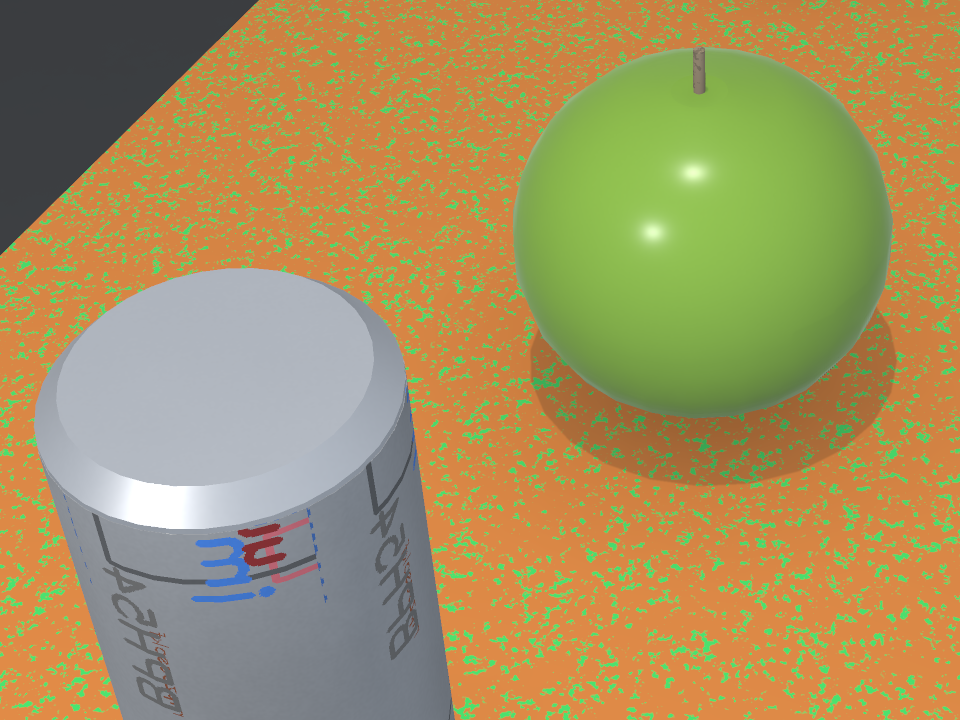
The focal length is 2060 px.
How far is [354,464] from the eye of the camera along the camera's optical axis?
279 millimetres

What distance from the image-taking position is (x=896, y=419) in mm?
461

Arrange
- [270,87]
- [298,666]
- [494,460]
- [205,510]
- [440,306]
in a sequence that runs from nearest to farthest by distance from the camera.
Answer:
[205,510] < [298,666] < [494,460] < [440,306] < [270,87]

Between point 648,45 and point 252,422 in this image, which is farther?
point 648,45

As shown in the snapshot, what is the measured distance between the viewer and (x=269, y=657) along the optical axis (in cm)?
29.2

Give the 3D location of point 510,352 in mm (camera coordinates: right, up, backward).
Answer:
(7, 2, -487)

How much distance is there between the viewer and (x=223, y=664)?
0.292m

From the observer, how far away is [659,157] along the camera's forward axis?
0.419 m

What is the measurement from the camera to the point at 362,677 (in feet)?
0.995

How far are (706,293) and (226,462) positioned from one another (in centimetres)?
16.3

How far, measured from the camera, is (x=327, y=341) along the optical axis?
0.960 ft

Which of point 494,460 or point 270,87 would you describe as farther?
point 270,87

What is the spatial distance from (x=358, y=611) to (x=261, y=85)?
307 mm

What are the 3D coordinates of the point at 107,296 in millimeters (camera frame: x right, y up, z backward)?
(-93, 16, -514)

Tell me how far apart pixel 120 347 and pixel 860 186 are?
0.189m

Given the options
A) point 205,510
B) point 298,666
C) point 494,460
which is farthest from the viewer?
point 494,460

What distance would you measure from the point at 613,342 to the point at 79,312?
15.2 cm

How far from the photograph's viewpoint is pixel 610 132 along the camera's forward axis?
0.427m

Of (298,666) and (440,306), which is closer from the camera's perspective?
(298,666)

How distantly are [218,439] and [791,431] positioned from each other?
0.687 feet

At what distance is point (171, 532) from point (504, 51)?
1.078 ft

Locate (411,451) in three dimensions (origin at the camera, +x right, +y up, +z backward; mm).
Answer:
(-10, -13, -296)

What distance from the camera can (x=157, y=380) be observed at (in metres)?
0.290
